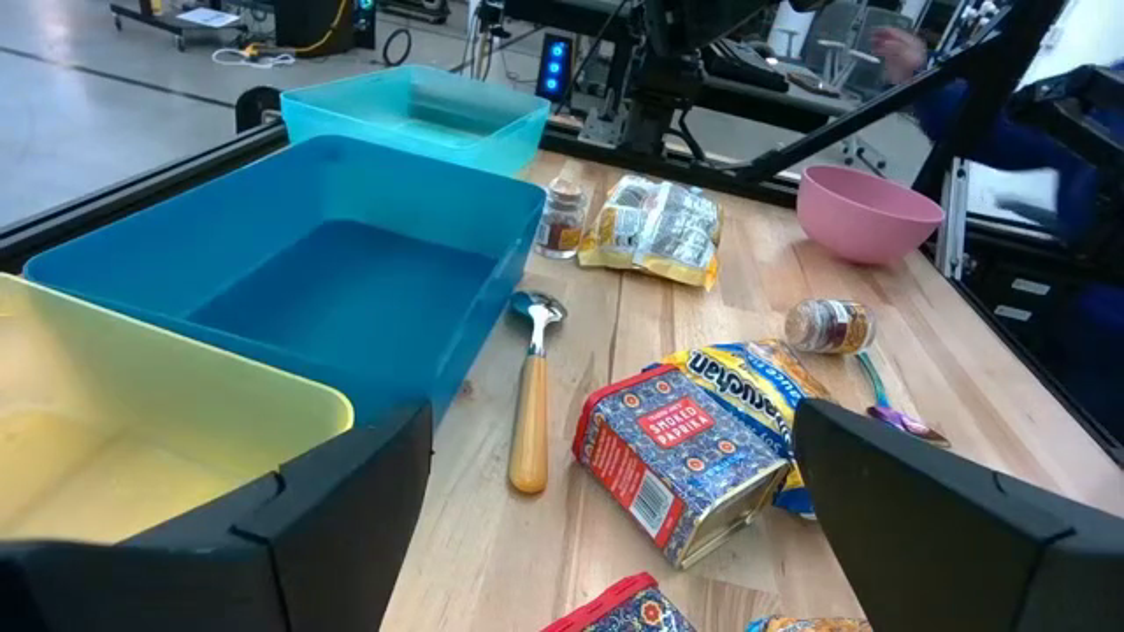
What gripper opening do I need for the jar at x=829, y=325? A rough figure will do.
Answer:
4 cm
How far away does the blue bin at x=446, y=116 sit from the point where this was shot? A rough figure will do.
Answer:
73 cm
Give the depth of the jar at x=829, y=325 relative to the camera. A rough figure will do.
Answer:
42 cm
